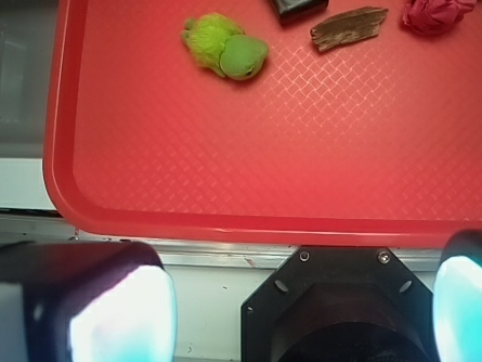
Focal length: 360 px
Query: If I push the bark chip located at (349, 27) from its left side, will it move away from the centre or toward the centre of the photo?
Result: Away from the centre
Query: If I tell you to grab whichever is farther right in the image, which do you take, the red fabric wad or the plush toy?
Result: The red fabric wad
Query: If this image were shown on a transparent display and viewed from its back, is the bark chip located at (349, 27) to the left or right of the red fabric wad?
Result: Right
